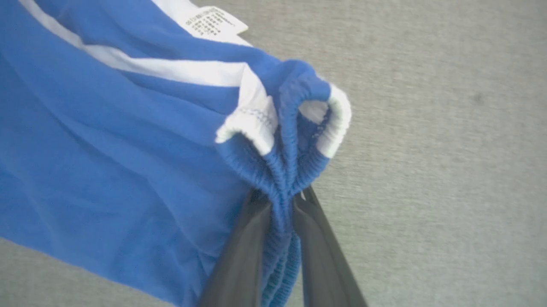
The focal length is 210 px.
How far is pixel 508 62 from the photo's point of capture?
130 millimetres

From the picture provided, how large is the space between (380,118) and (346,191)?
47 mm

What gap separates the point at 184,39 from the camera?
11.0 cm

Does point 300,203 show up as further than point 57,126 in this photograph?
No

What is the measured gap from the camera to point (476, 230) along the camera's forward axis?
12.4cm

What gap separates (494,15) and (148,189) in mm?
244

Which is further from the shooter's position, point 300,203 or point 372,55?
point 372,55

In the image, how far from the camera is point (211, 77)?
0.11m

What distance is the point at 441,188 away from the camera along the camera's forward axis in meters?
0.12

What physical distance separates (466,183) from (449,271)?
54 mm

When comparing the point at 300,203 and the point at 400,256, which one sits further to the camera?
the point at 400,256

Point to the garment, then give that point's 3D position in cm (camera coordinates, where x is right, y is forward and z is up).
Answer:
[128,141], at (-7.9, 11.4, 0.7)

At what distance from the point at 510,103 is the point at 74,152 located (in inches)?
10.47

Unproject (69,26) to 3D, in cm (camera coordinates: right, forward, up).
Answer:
(-11.3, 11.0, 7.1)

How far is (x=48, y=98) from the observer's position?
0.353 ft

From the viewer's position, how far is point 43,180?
110 millimetres

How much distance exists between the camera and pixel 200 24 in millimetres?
114

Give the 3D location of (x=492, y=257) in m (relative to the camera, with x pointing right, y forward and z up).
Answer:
(0.137, 0.125, -0.065)
